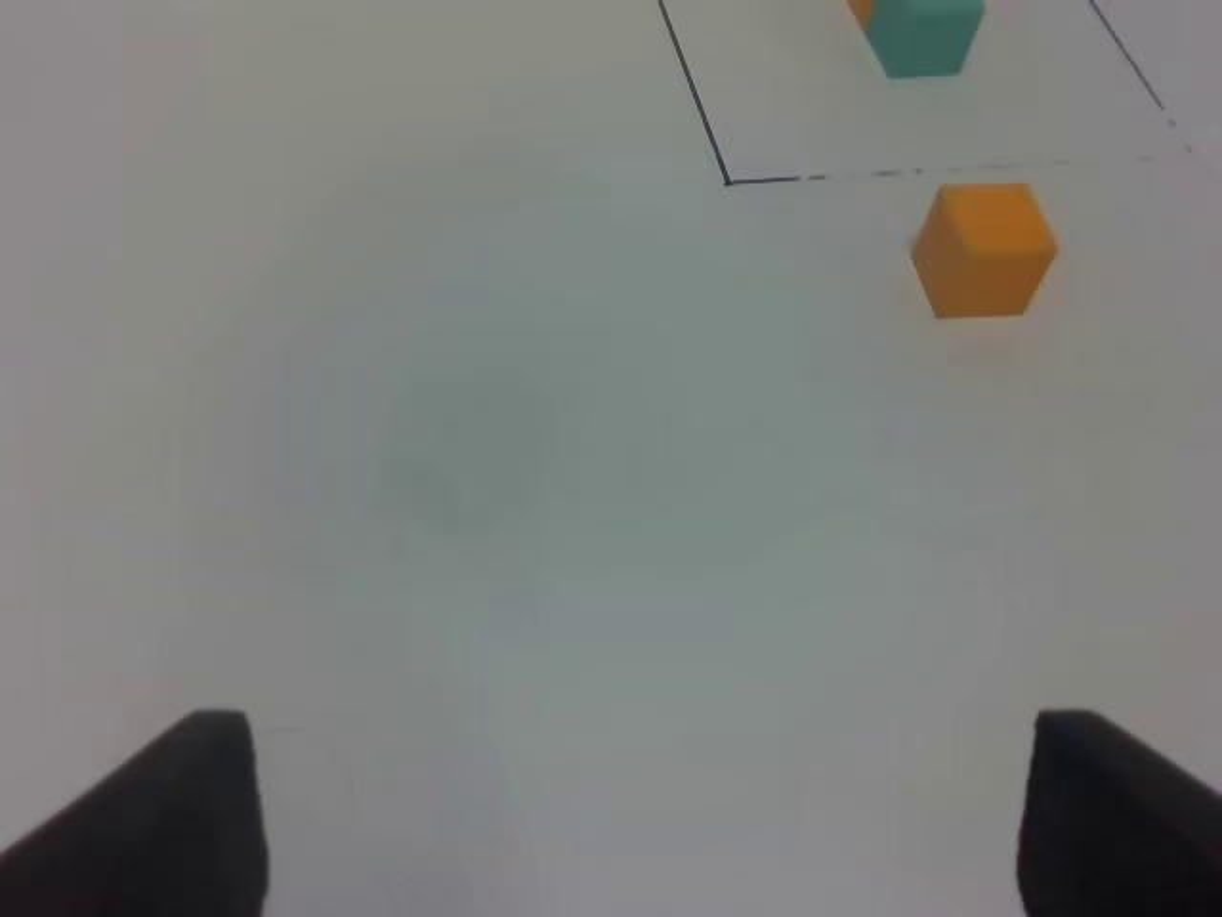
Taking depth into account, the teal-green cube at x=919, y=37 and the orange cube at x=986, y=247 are sixteen centimetres apart.
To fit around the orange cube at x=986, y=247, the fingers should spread six centimetres.
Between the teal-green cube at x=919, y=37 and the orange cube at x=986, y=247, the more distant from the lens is the teal-green cube.
